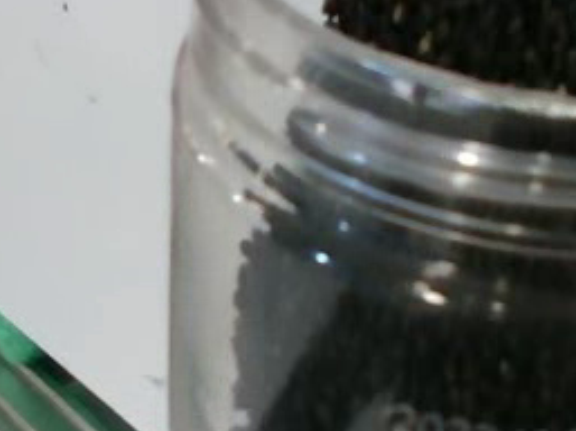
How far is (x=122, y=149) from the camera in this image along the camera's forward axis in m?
0.53

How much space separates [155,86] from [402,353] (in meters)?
0.38

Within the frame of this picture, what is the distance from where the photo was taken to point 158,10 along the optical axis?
47.2cm

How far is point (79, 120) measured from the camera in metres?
0.55

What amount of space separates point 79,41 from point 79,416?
0.36 metres

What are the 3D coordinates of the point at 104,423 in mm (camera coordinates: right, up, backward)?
(-112, -127, -819)

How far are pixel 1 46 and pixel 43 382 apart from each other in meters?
0.33

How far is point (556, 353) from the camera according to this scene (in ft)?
0.39

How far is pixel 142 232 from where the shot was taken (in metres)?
0.54

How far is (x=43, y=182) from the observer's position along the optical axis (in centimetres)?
59.4

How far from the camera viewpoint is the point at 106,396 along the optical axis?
620 mm

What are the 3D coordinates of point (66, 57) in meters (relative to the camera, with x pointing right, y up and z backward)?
(-0.088, 0.063, -0.539)

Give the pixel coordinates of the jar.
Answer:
[478,315]

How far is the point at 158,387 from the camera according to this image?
57.3 cm
